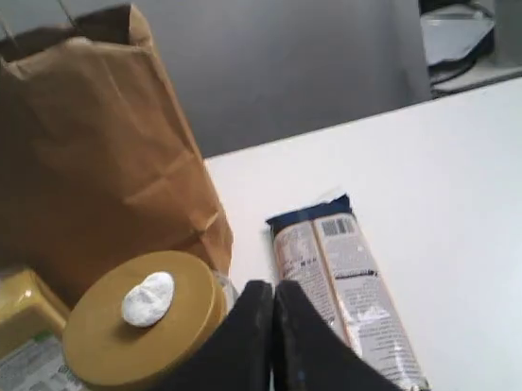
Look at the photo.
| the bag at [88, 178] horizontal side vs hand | left |
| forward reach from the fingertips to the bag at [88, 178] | 26.6 centimeters |
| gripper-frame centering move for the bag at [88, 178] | left by 14.4 centimeters, then down by 3.8 centimeters |
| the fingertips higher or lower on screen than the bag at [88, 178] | lower |
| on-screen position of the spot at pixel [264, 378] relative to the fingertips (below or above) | below |
